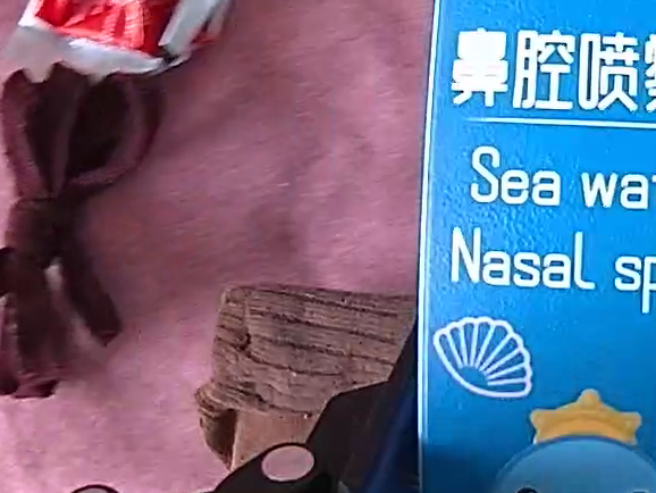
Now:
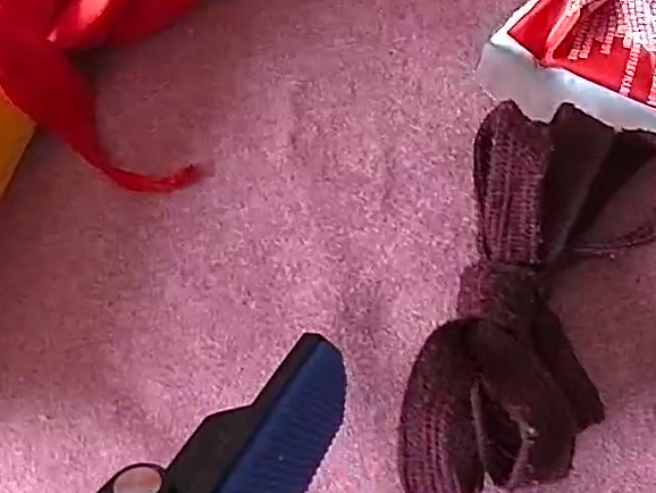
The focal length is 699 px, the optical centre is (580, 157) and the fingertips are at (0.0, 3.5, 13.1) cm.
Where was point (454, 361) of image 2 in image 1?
out of view
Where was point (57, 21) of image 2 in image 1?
out of view
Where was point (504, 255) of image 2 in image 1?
[24, 194]
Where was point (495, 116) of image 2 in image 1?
[5, 86]
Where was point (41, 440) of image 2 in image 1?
out of view
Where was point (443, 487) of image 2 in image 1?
out of view
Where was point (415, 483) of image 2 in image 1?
out of view
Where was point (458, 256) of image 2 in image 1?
[11, 201]
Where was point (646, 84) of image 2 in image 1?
[122, 32]
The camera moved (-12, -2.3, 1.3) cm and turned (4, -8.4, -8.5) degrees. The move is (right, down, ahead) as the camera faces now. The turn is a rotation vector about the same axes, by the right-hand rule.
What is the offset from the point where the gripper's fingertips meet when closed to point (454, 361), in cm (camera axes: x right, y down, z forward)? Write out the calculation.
In image 1: out of view, so can't triangulate
Estimated depth: about 14.6 cm
Right of the camera: about -2.8 cm
Down from the camera: about 4.5 cm
Offset = (right, down, depth) - fingertips = (-2.8, 4.5, 14.6) - (0.0, 3.5, 13.1) = (-2.8, 1.0, 1.5) cm
Would the fingertips close on that exact spot? maybe
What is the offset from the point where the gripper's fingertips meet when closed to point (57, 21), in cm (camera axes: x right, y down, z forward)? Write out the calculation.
In image 1: out of view, so can't triangulate
Estimated depth: about 13.3 cm
Right of the camera: about -12.8 cm
Down from the camera: about -3.3 cm
Offset = (right, down, depth) - fingertips = (-12.8, -3.3, 13.3) - (0.0, 3.5, 13.1) = (-12.8, -6.8, 0.2) cm
Would the fingertips close on that exact spot? no
